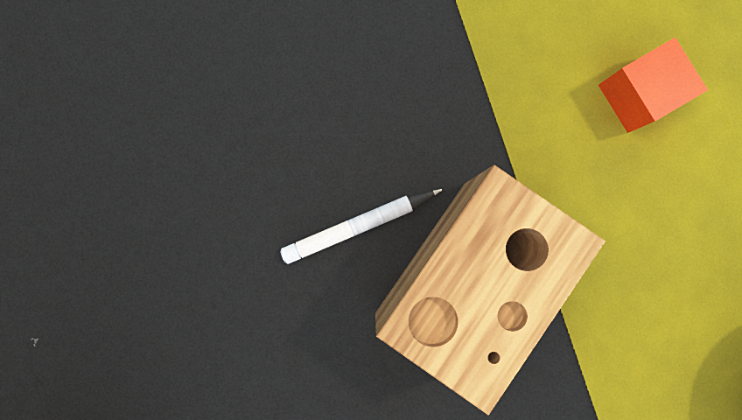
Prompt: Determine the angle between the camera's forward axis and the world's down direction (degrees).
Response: 3

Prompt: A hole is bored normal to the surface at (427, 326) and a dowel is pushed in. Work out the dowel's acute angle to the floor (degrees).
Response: 90

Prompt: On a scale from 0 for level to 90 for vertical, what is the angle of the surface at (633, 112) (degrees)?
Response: 90

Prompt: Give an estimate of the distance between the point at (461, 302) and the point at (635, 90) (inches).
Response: 5

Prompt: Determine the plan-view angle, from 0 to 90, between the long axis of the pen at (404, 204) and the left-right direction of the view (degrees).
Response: 23

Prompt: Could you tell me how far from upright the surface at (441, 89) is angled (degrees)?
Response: 90

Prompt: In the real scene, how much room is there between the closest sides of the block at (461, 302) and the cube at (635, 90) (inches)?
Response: 3

